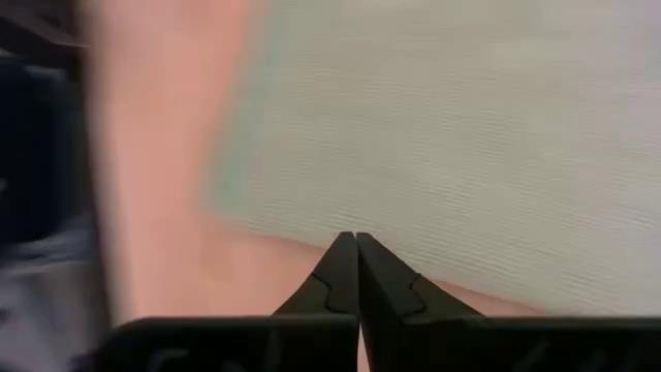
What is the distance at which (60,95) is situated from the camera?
17.6 centimetres

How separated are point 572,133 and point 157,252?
196mm

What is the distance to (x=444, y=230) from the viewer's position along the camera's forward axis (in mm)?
145

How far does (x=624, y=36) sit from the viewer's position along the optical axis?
0.146 metres

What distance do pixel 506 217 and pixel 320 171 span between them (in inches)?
3.27

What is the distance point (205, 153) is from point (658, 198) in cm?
19.9

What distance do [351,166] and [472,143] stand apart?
0.179ft

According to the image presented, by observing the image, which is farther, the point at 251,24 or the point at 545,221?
the point at 251,24

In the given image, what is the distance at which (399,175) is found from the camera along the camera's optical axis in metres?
0.151

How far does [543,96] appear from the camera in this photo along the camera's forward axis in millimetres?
147

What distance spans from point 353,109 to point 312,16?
0.054 metres

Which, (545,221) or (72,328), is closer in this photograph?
(545,221)

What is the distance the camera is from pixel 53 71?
0.174 m

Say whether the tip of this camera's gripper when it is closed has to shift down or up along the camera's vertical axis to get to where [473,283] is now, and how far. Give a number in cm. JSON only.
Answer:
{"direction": "down", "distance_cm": 2.2}

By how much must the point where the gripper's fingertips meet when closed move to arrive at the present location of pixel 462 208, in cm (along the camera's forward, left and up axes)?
(3.6, -4.7, 1.0)

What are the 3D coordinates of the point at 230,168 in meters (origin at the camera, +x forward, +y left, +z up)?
(0.162, 0.047, 0.009)

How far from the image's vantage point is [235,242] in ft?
0.513

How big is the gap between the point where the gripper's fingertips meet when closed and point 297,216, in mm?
52

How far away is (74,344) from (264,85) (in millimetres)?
155

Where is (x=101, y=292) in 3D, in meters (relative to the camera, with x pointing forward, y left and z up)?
(0.161, 0.110, -0.051)

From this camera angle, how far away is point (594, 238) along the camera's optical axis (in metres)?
0.137

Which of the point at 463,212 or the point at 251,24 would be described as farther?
the point at 251,24

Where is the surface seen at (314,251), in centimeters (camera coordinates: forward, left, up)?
(15.1, 0.7, -2.9)

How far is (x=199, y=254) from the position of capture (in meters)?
0.158

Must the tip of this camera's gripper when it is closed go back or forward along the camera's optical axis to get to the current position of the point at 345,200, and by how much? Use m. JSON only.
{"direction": "forward", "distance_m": 0.043}
